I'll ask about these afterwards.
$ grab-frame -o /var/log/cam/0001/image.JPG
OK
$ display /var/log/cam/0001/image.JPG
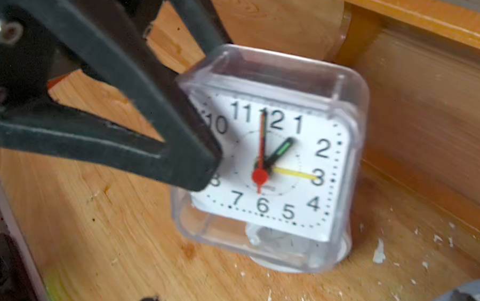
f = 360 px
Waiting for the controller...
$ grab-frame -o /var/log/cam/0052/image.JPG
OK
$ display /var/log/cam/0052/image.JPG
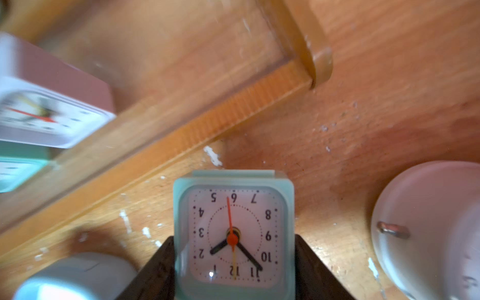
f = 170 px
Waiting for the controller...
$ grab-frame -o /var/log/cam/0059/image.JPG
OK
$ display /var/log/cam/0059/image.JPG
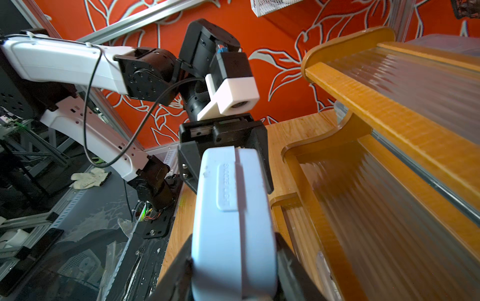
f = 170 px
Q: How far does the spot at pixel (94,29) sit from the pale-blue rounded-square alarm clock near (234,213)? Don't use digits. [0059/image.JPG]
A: twenty-nine inches
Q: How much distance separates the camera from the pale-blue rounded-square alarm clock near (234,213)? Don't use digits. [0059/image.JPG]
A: three inches
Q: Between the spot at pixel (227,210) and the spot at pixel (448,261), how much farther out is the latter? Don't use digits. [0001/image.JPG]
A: five inches
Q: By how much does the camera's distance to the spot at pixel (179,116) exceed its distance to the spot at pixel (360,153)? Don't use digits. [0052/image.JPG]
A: one inch
